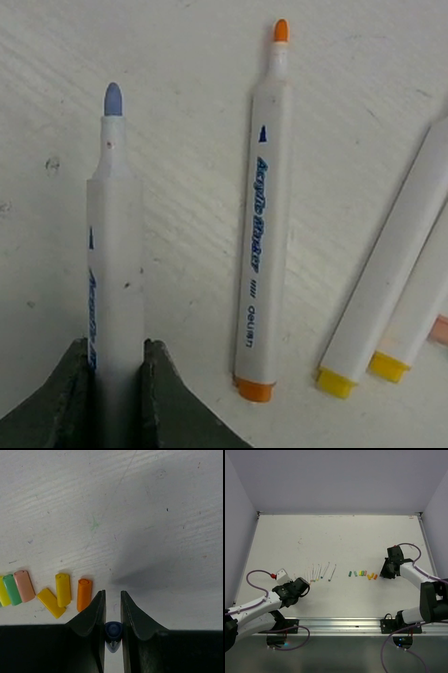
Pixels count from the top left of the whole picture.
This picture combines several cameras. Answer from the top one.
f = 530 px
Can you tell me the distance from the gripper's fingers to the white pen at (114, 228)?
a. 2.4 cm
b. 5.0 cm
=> b
